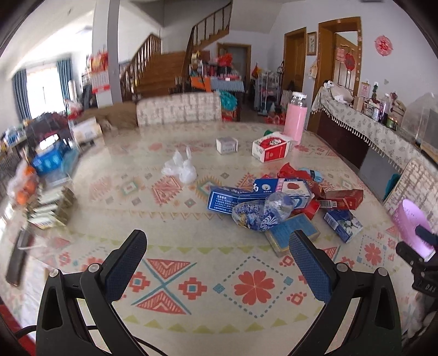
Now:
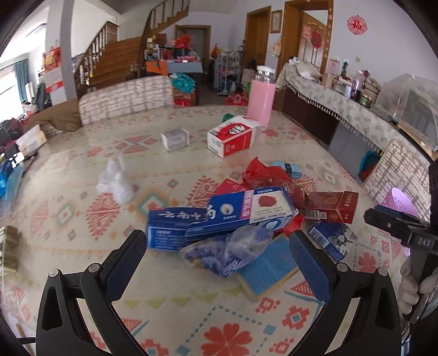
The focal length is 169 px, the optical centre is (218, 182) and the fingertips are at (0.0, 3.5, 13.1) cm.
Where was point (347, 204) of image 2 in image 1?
[352, 195]
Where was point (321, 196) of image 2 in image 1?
[335, 192]
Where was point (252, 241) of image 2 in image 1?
[281, 203]
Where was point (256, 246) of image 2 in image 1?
[284, 207]
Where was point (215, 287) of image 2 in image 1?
[252, 242]
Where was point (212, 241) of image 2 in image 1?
[255, 202]
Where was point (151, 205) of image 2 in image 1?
[208, 187]
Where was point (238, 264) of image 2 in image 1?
[271, 220]
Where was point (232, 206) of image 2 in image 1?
[269, 186]
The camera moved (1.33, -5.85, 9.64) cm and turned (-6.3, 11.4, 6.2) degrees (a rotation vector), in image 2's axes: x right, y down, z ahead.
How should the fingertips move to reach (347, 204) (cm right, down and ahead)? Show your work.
In image 1: (352, 195)
Lens distortion: too large to triangulate
Estimated depth ≈ 18.1 cm
Right of the camera ≈ 17.9 cm
Down from the camera ≈ 3.1 cm
Offset = (right, down, depth) − fingertips = (17.9, 3.1, 18.1) − (0.0, 3.5, 13.1) = (17.9, -0.4, 5.0) cm
Is that point where the fingertips would close? no
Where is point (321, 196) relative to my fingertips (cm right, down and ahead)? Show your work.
In image 1: (335, 192)
Lens distortion: too large to triangulate
Estimated depth ≈ 23.2 cm
Right of the camera ≈ 16.4 cm
Down from the camera ≈ 2.3 cm
Offset = (right, down, depth) − fingertips = (16.4, 2.3, 23.2) − (0.0, 3.5, 13.1) = (16.4, -1.2, 10.1) cm
Is that point where the fingertips would close? no
